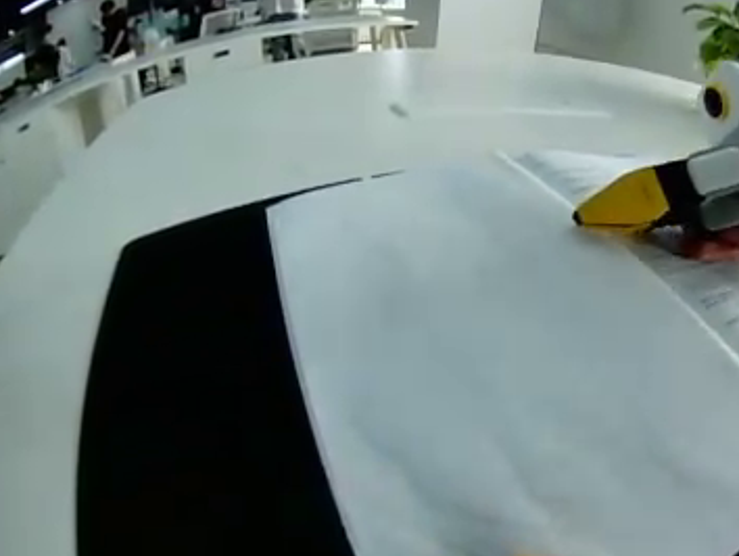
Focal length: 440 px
Work out whether the point at x=197, y=32 or the point at x=293, y=101 is the more distant one.
Answer: the point at x=197, y=32
Which of the point at x=276, y=11 or the point at x=464, y=226 is the shorter distance from the camera?
Answer: the point at x=464, y=226
How distant is the point at x=723, y=245 from the point at x=579, y=289 (centimeters)? Round it.
Answer: 11 cm
Is the point at x=579, y=289 or the point at x=418, y=228 the nearer one?
Answer: the point at x=579, y=289
Report the depth value at the point at x=723, y=245. I need it in centimeters. Round it.
Answer: 20 cm
how far apart the point at x=418, y=228 and the point at x=276, y=11
I need it in centimeters. Round it.
Answer: 447 cm
Say how far the point at x=464, y=226 is from the point at x=197, y=32. I need it in centimeters. Round it.
Answer: 442 cm
